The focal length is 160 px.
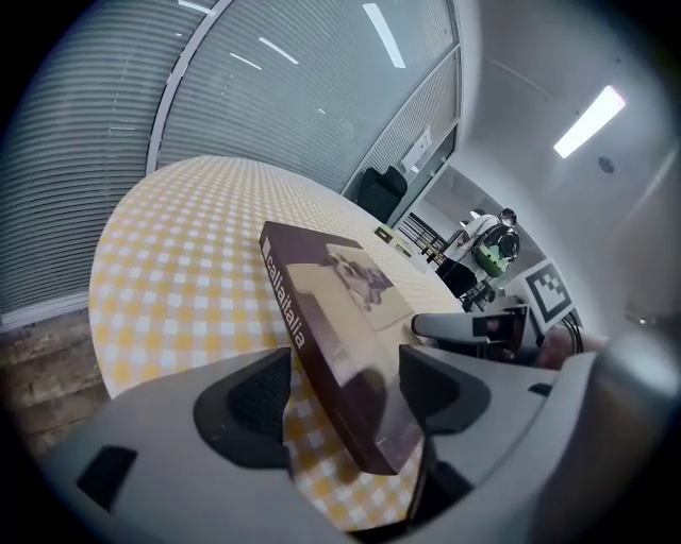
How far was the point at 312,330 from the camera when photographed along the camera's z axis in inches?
4.08

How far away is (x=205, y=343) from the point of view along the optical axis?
80 millimetres

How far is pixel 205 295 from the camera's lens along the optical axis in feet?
0.333

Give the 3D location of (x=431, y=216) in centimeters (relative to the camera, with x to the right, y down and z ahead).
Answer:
(193.3, -120.7, 312.5)

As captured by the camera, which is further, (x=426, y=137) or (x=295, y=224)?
(x=426, y=137)

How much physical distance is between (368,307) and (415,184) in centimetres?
283.1

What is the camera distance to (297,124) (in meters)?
0.549

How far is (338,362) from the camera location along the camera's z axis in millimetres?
96

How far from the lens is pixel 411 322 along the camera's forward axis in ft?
0.553

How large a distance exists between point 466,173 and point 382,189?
2288 millimetres

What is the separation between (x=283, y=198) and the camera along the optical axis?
1.097 ft

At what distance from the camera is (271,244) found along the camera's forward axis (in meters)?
0.150

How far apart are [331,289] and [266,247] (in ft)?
0.267

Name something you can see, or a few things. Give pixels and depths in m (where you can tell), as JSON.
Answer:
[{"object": "person", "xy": [492, 245]}, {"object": "black chair", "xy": [380, 193], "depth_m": 1.240}]

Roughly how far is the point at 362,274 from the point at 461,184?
3.715 m

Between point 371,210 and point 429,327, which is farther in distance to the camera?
point 371,210

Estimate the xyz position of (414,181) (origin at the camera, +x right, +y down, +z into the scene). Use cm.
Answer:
(113.1, -142.4, 220.2)

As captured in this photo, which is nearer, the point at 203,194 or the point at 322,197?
the point at 203,194
